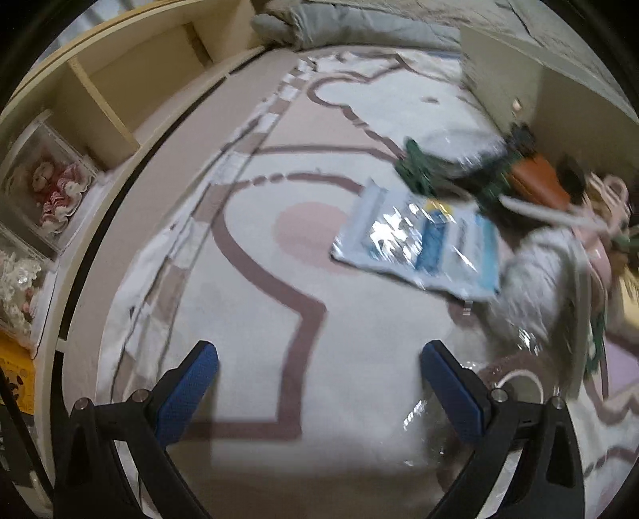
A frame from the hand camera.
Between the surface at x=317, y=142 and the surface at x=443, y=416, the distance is 8 inches.
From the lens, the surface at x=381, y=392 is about 4 inches away.
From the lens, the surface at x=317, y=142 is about 7 inches away.
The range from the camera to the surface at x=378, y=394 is 4 inches.
